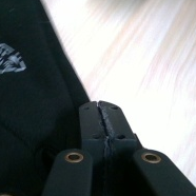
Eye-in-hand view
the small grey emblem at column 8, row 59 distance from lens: 10.5 cm
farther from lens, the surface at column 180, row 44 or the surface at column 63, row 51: the surface at column 180, row 44
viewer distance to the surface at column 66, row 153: 7.2 cm
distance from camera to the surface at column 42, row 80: 10.6 cm
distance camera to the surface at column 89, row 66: 13.8 cm
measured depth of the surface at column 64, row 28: 14.1 cm
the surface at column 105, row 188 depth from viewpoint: 8.2 cm
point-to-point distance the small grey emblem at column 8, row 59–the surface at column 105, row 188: 7.1 cm
